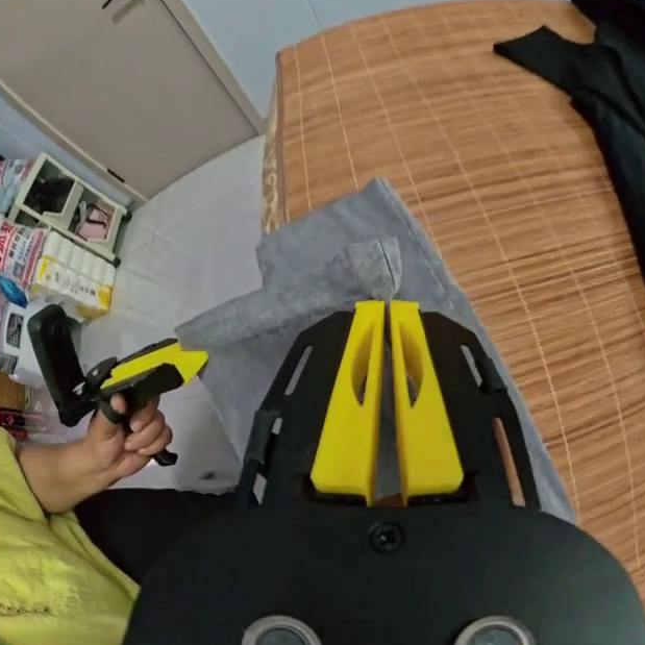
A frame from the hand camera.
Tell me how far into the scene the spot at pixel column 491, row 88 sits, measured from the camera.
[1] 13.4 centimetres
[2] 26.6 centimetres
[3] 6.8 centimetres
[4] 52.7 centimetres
[2]
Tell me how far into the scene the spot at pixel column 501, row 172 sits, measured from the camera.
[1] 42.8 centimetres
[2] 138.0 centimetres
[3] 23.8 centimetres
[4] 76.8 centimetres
[3]
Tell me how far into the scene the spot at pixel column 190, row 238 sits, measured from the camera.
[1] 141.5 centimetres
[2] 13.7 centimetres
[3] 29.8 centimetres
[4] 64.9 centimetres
[1]
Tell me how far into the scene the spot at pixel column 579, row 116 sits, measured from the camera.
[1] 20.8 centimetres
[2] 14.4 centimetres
[1]
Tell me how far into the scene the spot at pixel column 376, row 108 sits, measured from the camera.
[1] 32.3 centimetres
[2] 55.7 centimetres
[1]
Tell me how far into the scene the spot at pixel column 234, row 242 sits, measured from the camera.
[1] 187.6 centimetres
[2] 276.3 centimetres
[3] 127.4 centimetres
[3]
